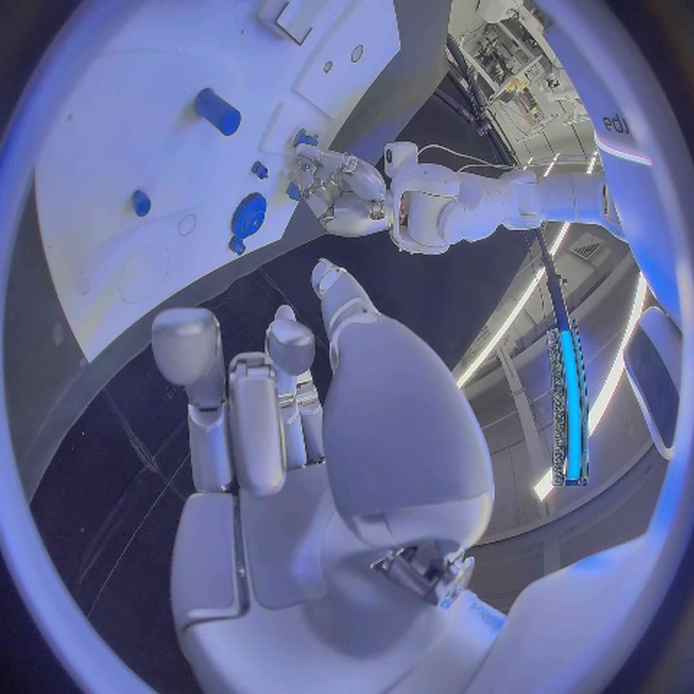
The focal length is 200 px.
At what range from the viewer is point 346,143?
32.0 centimetres

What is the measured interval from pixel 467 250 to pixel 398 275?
1.554 feet

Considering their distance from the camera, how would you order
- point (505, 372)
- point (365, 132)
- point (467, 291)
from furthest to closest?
point (505, 372) > point (467, 291) > point (365, 132)

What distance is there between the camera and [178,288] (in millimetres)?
207

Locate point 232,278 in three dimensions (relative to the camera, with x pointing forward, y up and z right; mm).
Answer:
(338, 106, -210)

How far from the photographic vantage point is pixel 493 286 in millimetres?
1042

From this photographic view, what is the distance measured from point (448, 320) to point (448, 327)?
3.8 centimetres

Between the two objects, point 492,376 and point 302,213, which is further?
point 492,376

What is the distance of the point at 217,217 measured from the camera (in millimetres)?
196

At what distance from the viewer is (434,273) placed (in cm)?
103.8

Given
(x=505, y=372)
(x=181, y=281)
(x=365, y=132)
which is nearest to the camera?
(x=181, y=281)

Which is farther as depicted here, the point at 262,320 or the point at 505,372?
the point at 505,372

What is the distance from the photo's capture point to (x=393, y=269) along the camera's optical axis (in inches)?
40.80

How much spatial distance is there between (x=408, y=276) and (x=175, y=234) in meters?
1.087

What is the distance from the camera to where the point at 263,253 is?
39.8 centimetres

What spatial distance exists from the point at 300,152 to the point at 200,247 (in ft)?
0.539

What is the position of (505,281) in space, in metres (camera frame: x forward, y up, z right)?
(1.026, 0.359, 1.135)

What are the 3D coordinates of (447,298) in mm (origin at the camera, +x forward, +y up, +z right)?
(1076, 235, 658)

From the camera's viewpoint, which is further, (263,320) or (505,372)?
(505,372)

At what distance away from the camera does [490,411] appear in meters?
2.142

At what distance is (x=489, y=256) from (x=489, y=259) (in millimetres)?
15

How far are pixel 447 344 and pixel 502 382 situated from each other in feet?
6.074

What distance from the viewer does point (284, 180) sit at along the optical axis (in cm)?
26.3
